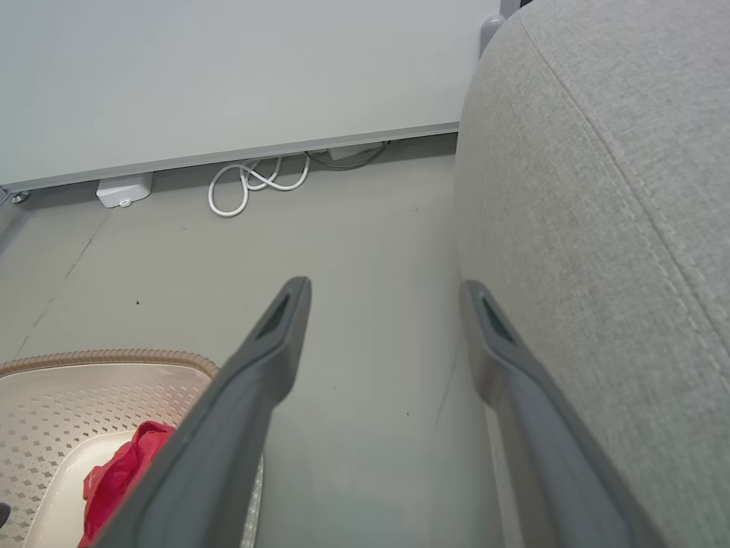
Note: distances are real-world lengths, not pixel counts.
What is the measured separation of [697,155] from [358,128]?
0.591 metres

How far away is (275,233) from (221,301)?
0.149 m

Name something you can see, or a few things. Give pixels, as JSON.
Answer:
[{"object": "white cable", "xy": [256, 184]}]

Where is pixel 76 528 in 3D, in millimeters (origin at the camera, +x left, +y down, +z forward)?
(301, 265, 391)

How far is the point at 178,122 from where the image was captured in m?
0.651

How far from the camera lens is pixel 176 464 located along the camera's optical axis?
0.195 feet

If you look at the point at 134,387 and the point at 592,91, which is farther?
the point at 134,387

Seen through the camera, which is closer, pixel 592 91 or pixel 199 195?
pixel 592 91

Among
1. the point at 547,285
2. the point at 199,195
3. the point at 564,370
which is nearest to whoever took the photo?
the point at 564,370

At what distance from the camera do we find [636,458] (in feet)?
0.363

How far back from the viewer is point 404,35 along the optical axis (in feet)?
1.795

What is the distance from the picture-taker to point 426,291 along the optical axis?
0.533 metres

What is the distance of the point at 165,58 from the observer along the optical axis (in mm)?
570

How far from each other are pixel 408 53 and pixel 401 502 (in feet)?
1.977

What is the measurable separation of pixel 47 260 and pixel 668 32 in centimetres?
90.1

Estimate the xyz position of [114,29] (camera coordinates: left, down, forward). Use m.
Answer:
(0.359, -0.349, 0.538)

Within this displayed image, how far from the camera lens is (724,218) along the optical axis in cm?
11.4

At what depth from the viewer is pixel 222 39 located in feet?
1.807
